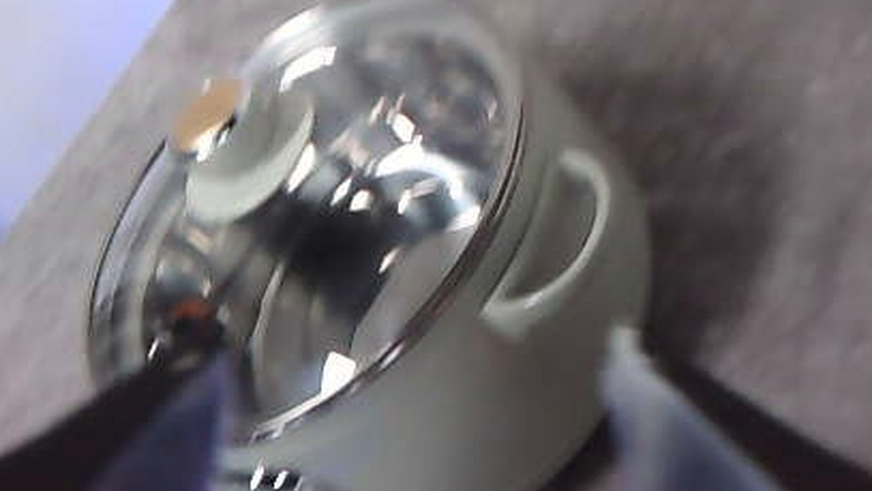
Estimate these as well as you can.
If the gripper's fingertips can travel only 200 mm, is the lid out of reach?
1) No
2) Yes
2
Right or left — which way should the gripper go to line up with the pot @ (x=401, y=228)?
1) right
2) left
2
